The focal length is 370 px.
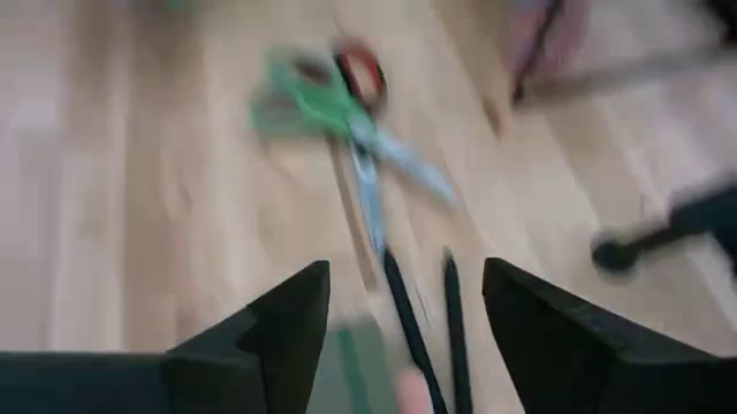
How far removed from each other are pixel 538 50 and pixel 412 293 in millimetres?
187

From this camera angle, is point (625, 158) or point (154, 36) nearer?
point (625, 158)

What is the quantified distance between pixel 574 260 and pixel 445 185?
4.06 inches

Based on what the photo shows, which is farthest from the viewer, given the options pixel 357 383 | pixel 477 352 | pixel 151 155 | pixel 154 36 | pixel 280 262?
pixel 154 36

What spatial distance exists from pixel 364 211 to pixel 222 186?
11.4 centimetres

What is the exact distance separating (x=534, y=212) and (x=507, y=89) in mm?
110

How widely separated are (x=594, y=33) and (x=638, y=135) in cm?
10.5

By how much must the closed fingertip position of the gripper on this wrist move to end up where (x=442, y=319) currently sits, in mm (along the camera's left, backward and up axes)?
(-38, -139, -54)

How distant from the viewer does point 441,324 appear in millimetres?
247

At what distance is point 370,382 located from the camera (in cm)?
21.3

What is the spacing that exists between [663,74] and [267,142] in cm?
33.4

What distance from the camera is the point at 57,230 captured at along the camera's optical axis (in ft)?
0.94

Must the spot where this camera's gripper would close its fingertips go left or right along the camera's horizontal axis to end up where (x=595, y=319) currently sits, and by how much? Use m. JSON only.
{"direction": "right", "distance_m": 0.031}

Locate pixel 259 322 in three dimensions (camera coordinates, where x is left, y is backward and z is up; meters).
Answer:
(0.020, -0.067, -0.020)

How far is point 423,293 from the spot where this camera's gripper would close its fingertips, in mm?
152

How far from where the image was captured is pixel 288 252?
0.27 metres

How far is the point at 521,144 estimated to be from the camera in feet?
0.96

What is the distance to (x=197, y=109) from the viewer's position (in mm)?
320

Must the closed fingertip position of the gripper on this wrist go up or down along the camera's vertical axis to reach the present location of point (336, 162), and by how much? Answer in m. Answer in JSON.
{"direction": "up", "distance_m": 0.056}

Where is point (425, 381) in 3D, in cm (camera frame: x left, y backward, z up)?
(-3.5, -23.5, -10.8)

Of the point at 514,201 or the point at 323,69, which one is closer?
the point at 514,201

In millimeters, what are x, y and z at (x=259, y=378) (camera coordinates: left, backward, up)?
(17, -57, -26)

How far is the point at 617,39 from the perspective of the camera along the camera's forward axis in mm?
324

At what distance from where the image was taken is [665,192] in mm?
271

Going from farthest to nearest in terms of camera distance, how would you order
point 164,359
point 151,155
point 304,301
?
point 151,155 > point 304,301 > point 164,359

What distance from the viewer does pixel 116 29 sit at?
360 millimetres

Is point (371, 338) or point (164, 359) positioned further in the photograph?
point (371, 338)
